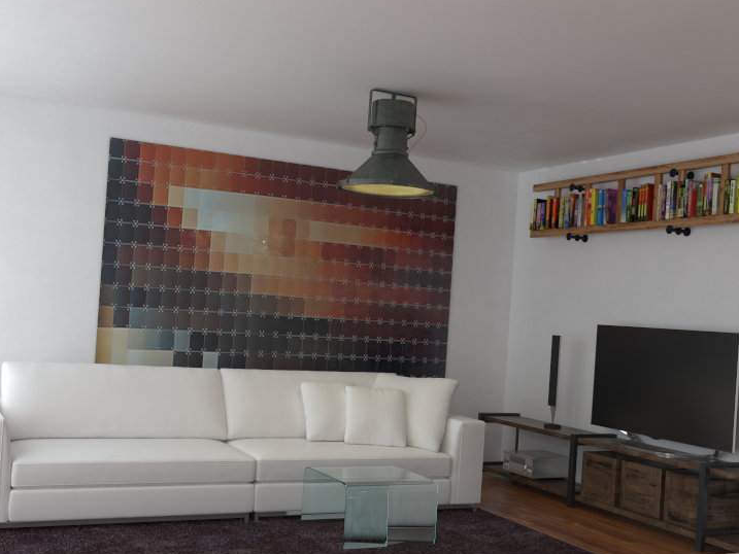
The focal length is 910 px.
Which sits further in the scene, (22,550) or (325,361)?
(325,361)

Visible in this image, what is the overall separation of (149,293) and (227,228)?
0.73 meters

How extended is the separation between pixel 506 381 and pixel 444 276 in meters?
1.07

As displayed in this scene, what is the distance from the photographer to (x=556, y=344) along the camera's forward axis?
6.72 meters

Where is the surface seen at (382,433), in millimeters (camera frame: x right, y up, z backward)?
(84, -986, -5743)

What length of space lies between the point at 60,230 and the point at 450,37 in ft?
10.4

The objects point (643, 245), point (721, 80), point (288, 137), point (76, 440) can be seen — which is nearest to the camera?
point (721, 80)

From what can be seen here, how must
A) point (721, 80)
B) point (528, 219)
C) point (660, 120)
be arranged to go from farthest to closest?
point (528, 219)
point (660, 120)
point (721, 80)

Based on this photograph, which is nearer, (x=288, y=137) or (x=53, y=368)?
(x=53, y=368)

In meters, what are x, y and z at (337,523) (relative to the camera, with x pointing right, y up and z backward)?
(-0.18, -1.43, -5.24)

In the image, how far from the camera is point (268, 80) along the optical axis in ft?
16.8

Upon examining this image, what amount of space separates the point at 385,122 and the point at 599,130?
5.20ft

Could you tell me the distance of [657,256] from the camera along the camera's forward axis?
6227mm

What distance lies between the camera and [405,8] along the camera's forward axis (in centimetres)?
379

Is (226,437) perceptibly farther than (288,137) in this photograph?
No

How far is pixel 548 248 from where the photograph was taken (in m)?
7.28

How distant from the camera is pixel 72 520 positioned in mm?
4710

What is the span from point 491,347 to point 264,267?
210 centimetres

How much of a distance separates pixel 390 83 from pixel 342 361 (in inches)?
102

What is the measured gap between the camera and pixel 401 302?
23.6 feet

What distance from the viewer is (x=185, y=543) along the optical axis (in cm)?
458

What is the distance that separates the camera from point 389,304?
715 cm

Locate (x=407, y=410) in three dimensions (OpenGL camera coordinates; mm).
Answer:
(247, -867, -5912)
